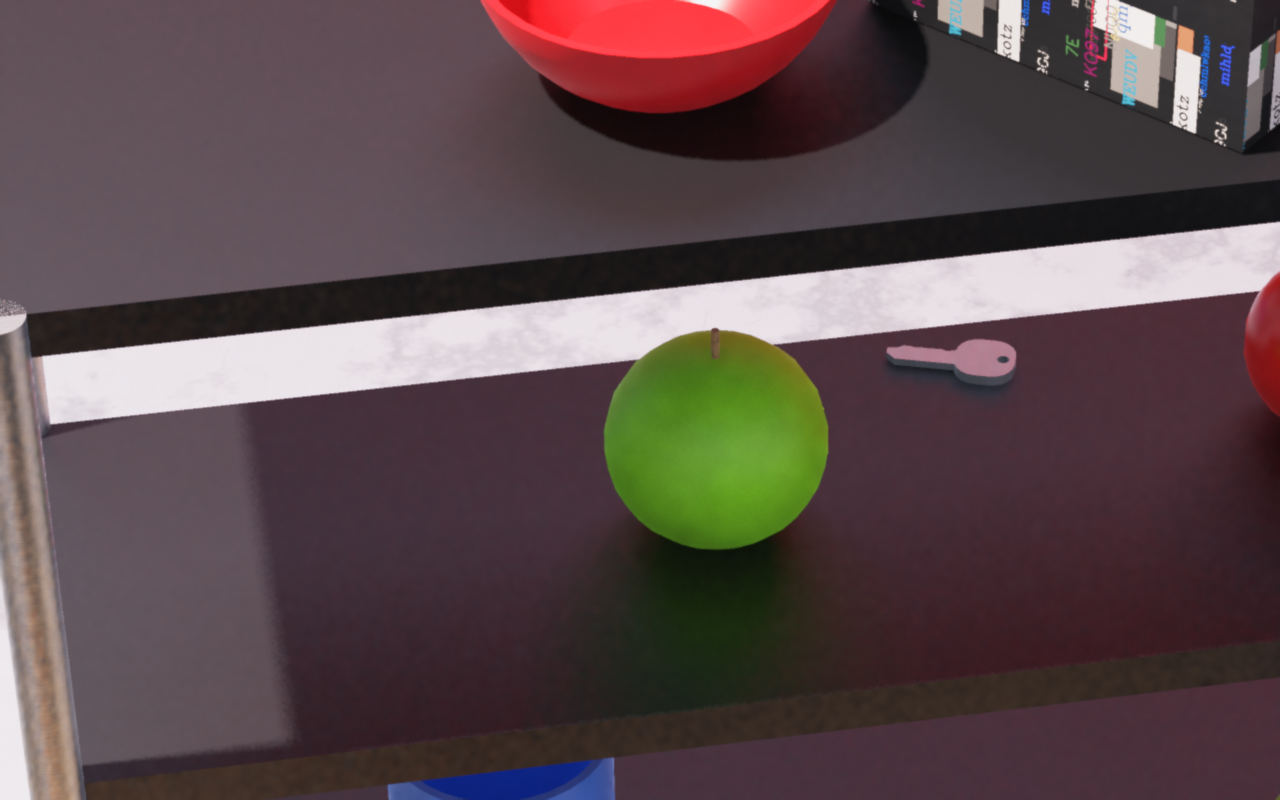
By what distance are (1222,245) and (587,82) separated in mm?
1961

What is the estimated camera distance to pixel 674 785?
1577 mm

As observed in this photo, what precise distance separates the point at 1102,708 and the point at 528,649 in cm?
30.6

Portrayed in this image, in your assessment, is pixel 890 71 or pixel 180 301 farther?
pixel 890 71

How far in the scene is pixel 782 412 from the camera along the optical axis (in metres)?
1.376

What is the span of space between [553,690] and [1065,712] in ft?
0.993

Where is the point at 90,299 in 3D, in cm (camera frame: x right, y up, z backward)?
(-14.9, 2.7, -123.1)

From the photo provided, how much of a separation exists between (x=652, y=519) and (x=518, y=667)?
0.208ft

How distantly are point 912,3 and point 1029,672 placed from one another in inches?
8.02

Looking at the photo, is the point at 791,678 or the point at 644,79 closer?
the point at 644,79

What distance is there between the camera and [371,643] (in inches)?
54.24

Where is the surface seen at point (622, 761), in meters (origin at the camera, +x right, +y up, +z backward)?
(-0.006, -0.126, -1.587)

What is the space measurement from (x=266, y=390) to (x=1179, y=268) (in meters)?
0.641

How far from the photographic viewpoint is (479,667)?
4.487 feet

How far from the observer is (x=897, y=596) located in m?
1.391

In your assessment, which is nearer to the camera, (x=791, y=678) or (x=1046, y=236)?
(x=1046, y=236)

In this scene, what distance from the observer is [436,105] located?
1.304 m

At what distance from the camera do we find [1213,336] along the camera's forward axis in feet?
4.901

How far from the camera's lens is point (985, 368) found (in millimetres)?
1476

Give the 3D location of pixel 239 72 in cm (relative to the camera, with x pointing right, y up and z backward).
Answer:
(-11.6, 9.5, -132.0)

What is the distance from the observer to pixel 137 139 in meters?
1.293
